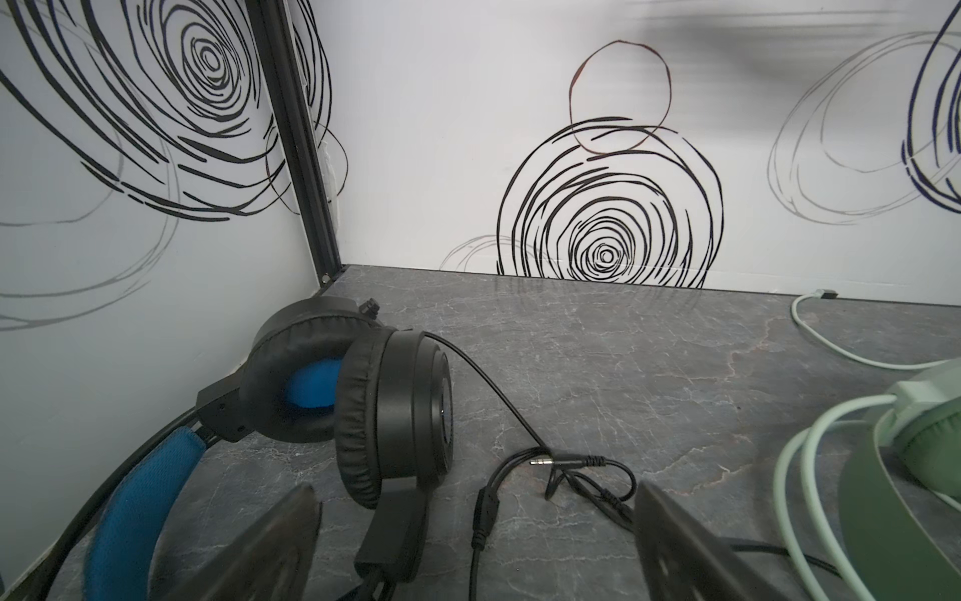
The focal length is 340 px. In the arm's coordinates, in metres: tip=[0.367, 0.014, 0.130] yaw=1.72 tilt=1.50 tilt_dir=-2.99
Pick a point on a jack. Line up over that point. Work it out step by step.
Jack: at (551, 461)
Going straight down, the gripper lands: below the image
Error right in the image ~ 0.058 m
Error up in the image ~ 0.102 m
Image right, in the arm's axes = (cos(yaw), sin(yaw)) = (cos(1.72), sin(1.72)) = (-0.149, 0.989)
Image up, in the arm's axes = (-sin(yaw), cos(yaw)) = (-0.989, -0.149)
Move = error right * image right + error up * image up = 0.058 * (-0.149, 0.989) + 0.102 * (-0.989, -0.149) = (-0.110, 0.042) m
Goal = tip + move = (0.367, 0.014) + (-0.110, 0.042) = (0.257, 0.056) m
Distance to move = sqrt((-0.110)**2 + 0.042**2) = 0.118 m
Lined up before the move (within 0.02 m)? 0.118 >= 0.02, so no
